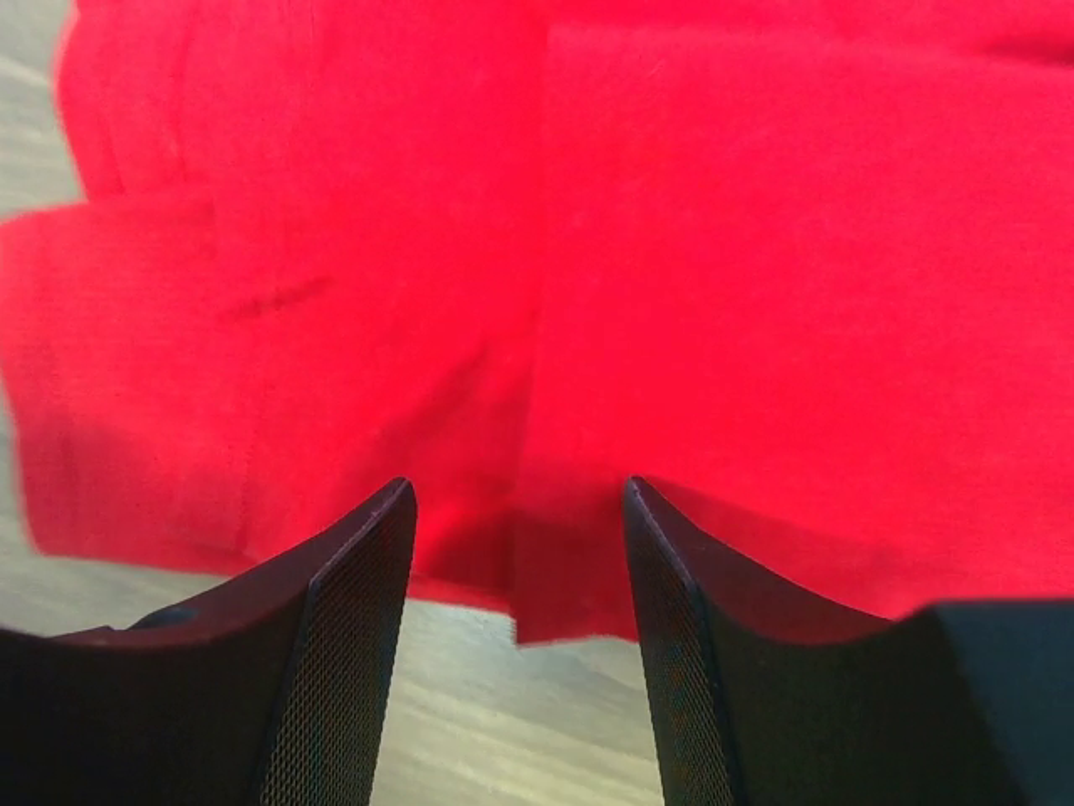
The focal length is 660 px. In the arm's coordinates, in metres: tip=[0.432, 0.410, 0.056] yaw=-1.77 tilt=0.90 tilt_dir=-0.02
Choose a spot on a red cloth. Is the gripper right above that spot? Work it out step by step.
Red cloth: at (516, 256)
Going straight down, the gripper lands at: (532, 485)
Offset right in the picture ≈ -0.005 m
Offset up in the picture ≈ 0.059 m
Picture right, in the arm's axes = (cos(yaw), sin(yaw)) = (cos(-1.77), sin(-1.77)) = (-0.198, -0.980)
Picture up, in the arm's axes = (-sin(yaw), cos(yaw)) = (0.980, -0.198)
Move = offset right × picture right + offset up × picture up = -0.005 × (-0.198, -0.980) + 0.059 × (0.980, -0.198) = (0.059, -0.007) m
New position = tip + move = (0.432, 0.410) + (0.059, -0.007) = (0.491, 0.403) m
Length of the move = √(0.059² + (-0.007)²) = 0.059 m
Lined up (within 0.02 m)? 0.059 ≥ 0.02, so no
